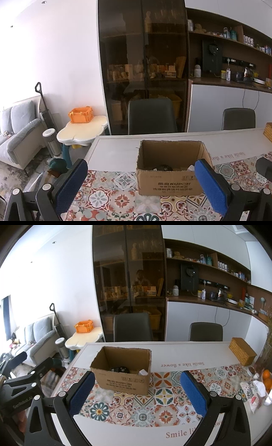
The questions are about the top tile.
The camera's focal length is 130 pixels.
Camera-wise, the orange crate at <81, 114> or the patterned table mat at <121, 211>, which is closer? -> The patterned table mat
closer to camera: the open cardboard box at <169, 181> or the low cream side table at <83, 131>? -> The open cardboard box
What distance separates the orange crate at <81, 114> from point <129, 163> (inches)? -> 46.5 inches
